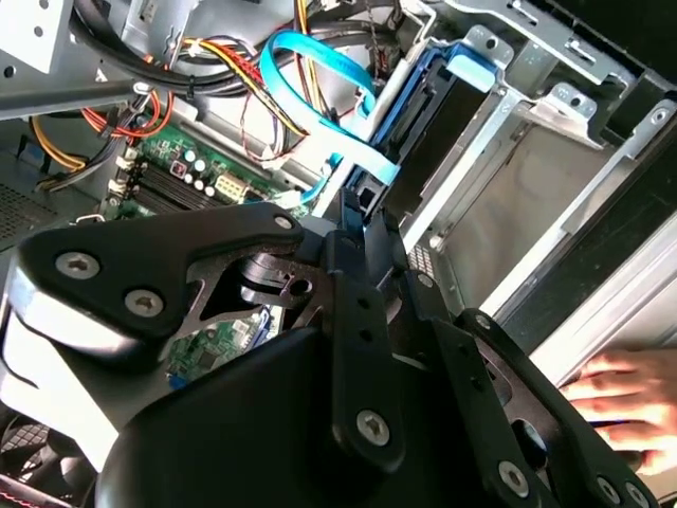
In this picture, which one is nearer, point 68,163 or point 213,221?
point 213,221

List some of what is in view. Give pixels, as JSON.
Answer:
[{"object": "light-blue ribbon cable", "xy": [332, 57]}]

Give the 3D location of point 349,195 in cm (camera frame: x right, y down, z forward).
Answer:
(0.5, -2.1, 15.6)

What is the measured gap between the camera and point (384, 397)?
0.233ft

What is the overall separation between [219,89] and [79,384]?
23.2 centimetres

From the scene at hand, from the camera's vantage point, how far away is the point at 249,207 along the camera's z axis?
0.357 ft

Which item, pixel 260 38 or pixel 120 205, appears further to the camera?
pixel 120 205

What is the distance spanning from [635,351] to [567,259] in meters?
0.281

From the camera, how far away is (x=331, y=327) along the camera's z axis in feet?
0.274

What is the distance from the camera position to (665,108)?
13.4cm

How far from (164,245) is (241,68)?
17.9 cm

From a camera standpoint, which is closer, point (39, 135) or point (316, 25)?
point (316, 25)

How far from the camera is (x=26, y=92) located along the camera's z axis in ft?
0.646

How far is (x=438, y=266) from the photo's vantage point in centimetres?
30.9

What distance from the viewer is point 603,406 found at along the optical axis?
13.55 inches

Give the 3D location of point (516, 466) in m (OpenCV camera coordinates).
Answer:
(0.030, 0.036, 0.070)

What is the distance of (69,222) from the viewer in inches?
12.52

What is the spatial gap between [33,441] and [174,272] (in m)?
0.343
